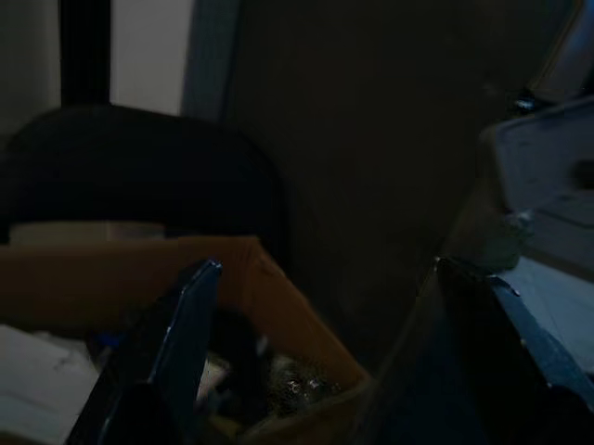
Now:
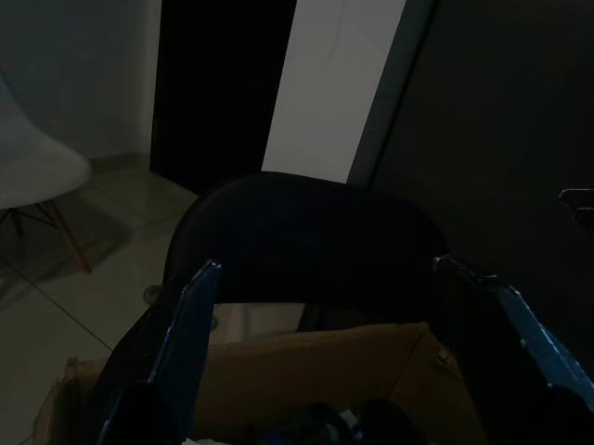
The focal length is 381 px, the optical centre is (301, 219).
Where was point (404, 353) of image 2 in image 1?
[237, 262]
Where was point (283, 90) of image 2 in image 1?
[114, 35]
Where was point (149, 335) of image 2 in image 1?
on the gripper
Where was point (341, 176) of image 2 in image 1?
[172, 111]
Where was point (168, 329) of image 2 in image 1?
on the gripper
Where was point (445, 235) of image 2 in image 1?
[281, 163]
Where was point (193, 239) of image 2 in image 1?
[18, 165]
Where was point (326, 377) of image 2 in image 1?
[158, 282]
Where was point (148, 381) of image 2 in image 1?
on the gripper
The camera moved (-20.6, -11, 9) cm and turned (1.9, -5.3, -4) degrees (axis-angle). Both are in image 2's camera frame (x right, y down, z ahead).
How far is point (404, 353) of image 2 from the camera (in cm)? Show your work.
In image 1: (237, 262)
Lens distortion: small
Without the rotation = (237, 262) rotated by (-1.9, 5.3, 4) degrees = (269, 271)
Disparity in x = 269 - 404 = -135 px
Pixels from centre = 269 - 301 = -32 px
Depth = (focal length × move right - pixels from centre × move ahead) / disparity = (381 × (-20.6) - (-32) × 9) / (-135) = (-7848.6 - (-288)) / (-135) = -7560.6 / (-135) = 56.0 cm
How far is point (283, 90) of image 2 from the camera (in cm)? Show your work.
In image 1: (114, 35)
Lens distortion: small
Without the rotation = (114, 35) rotated by (-1.9, 5.3, 4) degrees = (170, 46)
Disparity in x = 170 - 283 = -113 px
Pixels from centre = 170 - 301 = -131 px
Depth = (focal length × move right - pixels from centre × move ahead) / disparity = (381 × (-20.6) - (-131) × 9) / (-113) = (-7848.6 - (-1179)) / (-113) = -6669.6 / (-113) = 59.0 cm
